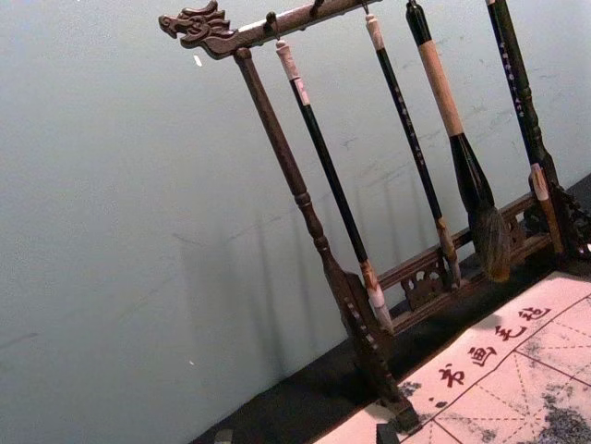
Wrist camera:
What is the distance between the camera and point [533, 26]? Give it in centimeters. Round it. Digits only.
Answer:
46
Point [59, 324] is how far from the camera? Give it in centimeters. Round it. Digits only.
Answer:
30
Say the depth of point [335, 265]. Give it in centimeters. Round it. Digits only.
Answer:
25
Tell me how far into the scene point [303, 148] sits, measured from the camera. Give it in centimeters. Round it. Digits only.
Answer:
34
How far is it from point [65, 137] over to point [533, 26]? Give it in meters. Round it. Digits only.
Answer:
0.55
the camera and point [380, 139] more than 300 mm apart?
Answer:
yes
